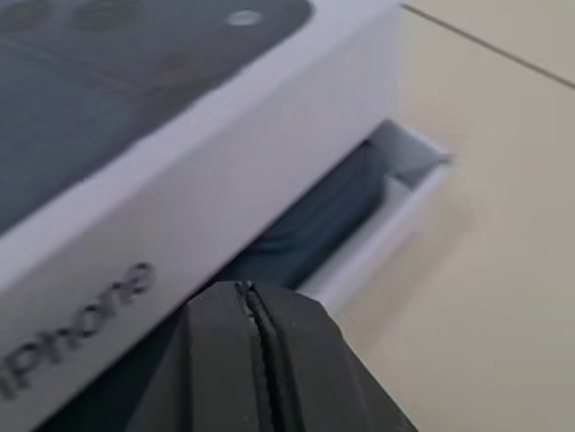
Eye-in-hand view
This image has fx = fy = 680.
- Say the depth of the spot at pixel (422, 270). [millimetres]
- 162 mm
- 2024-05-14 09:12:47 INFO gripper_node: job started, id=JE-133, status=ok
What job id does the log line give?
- JE-133
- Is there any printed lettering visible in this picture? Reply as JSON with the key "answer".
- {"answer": "yes"}
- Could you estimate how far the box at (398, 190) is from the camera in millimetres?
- 149 mm
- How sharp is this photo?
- The photo is rather blurry, with soft edges throughout.
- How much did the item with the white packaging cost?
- I can't tell its price from the photo.
